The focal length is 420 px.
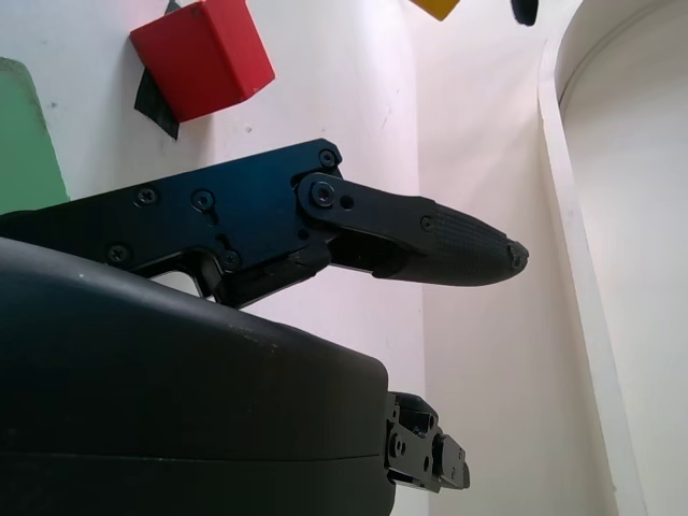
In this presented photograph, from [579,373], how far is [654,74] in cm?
66.9

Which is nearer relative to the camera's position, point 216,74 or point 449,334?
point 216,74

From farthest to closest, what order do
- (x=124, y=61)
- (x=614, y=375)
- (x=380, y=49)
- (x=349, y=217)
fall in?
(x=380, y=49) > (x=614, y=375) > (x=124, y=61) > (x=349, y=217)

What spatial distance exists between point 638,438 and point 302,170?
0.759 metres

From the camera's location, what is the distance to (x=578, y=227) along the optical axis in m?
0.621

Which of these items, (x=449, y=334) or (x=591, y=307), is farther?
(x=449, y=334)

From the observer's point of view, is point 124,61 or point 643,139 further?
point 643,139

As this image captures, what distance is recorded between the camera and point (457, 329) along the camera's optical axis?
0.771m

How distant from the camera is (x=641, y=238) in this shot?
2.475 ft

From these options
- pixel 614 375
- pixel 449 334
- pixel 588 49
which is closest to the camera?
pixel 614 375

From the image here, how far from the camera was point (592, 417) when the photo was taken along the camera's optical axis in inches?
21.30

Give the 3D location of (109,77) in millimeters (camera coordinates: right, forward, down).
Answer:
(-115, 197, -85)

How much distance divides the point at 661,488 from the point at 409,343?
0.418 meters

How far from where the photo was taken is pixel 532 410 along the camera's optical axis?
66.4cm

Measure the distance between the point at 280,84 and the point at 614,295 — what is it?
2.234ft

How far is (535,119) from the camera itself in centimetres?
92.9

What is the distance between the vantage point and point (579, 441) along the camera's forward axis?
61.4 cm

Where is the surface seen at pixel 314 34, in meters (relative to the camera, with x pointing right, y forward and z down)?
(-0.039, 0.426, -0.227)

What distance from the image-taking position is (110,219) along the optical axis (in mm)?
75

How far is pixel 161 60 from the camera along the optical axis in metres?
0.212

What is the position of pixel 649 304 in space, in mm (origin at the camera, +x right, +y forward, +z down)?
(498, 702, 77)

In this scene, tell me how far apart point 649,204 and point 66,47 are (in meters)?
0.894

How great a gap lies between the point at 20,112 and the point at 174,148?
0.121m
